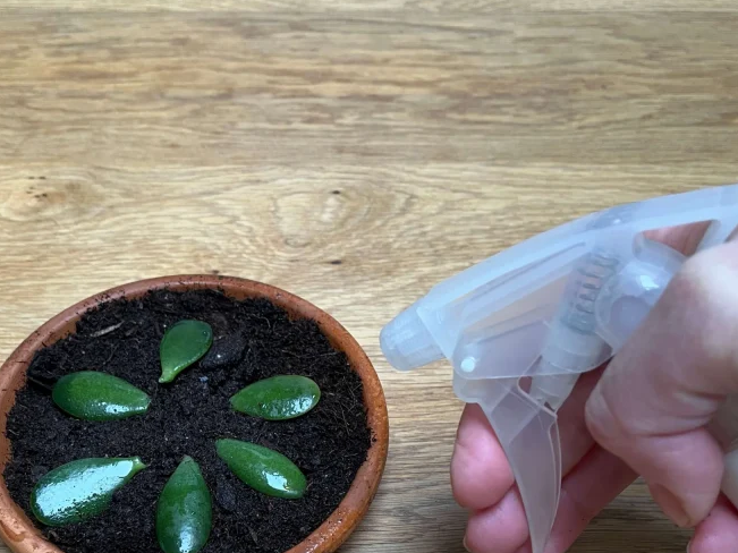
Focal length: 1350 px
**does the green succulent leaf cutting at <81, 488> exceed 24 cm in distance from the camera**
yes

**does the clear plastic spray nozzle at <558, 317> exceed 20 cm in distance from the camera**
yes

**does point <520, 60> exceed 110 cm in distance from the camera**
no

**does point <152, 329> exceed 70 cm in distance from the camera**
no

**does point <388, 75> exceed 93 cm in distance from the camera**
no

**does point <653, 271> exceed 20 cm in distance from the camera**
yes

